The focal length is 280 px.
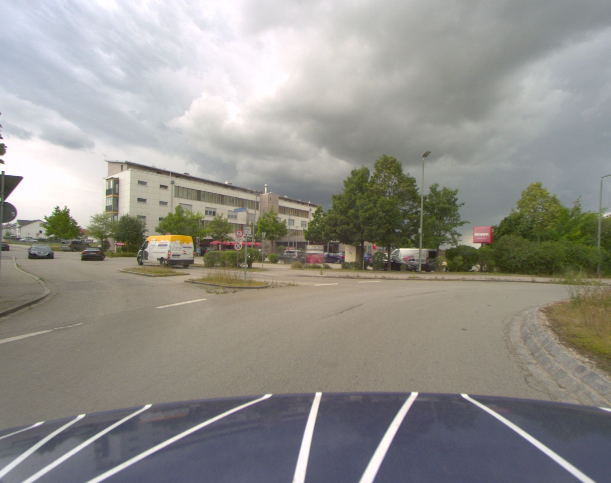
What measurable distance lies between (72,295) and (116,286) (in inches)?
103

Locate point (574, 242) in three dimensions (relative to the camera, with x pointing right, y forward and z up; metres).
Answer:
(23.36, 23.48, -0.06)

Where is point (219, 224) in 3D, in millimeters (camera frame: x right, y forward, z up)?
(-14822, 50187, 2889)

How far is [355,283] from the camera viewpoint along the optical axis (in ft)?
48.1

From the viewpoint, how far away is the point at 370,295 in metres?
10.5

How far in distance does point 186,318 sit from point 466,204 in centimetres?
2260

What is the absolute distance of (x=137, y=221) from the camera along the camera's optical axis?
39791 millimetres

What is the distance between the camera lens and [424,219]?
68.7 feet

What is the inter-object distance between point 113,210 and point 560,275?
59039 millimetres

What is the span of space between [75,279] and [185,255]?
7726 millimetres

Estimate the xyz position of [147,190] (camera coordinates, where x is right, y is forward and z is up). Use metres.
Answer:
(-25.96, 48.65, 8.44)

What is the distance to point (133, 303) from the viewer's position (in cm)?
865

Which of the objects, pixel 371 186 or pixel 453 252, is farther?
pixel 453 252

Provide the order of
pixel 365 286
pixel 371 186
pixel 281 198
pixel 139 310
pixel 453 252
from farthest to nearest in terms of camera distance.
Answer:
pixel 281 198 > pixel 453 252 > pixel 371 186 > pixel 365 286 > pixel 139 310

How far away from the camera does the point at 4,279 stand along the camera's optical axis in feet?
43.0

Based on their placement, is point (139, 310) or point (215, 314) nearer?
point (215, 314)

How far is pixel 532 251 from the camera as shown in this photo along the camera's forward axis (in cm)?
2015

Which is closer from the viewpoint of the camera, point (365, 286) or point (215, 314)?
point (215, 314)

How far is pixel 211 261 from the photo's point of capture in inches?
911

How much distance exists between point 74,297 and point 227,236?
134 feet

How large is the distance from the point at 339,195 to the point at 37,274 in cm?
1898

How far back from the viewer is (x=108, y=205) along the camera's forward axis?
5024cm

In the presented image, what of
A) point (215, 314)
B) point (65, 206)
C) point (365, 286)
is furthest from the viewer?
point (65, 206)
